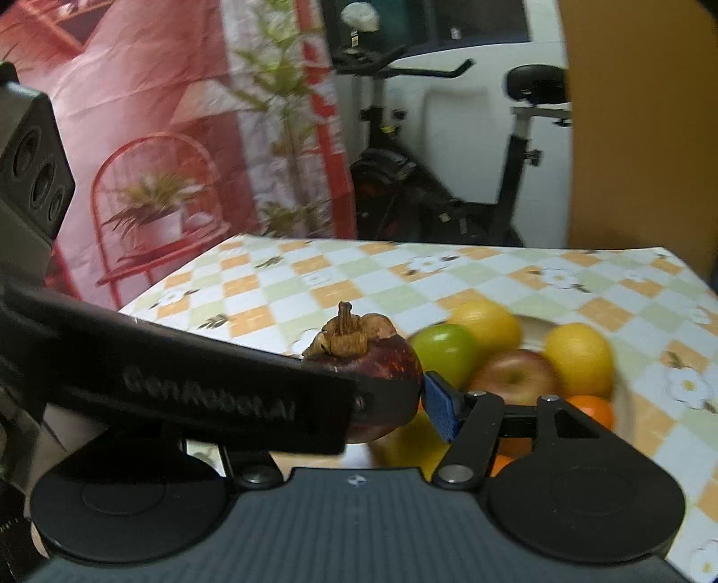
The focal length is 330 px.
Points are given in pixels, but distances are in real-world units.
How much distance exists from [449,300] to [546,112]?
2.414 ft

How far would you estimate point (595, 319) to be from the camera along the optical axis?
28.7 centimetres

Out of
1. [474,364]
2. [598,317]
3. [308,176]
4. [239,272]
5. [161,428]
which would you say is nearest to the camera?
[161,428]

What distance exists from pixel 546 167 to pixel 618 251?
76.5 centimetres

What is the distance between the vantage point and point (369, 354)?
122 millimetres

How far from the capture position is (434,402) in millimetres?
113

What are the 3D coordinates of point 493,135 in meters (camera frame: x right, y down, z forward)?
(0.521, -0.617, 1.108)

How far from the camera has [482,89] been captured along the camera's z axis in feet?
3.427

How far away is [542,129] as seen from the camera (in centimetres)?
95.2

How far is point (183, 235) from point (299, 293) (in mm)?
690

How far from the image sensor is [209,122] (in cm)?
85.0

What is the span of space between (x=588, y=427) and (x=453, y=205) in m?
0.903

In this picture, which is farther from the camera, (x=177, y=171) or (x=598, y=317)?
(x=177, y=171)

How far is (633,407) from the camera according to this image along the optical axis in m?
0.158

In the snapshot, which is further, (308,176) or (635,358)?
(308,176)

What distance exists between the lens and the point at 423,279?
1.372 ft

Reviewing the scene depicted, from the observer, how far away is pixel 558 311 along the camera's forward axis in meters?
0.313

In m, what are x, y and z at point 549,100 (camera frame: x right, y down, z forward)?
(0.513, -0.522, 0.674)

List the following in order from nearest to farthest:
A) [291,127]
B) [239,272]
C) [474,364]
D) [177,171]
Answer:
[474,364], [239,272], [177,171], [291,127]

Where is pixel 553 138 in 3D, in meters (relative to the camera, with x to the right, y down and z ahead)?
(0.692, -0.553, 0.939)

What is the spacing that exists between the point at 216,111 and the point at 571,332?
3.461ft

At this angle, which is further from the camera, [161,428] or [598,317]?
[598,317]

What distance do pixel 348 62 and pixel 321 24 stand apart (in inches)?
7.71
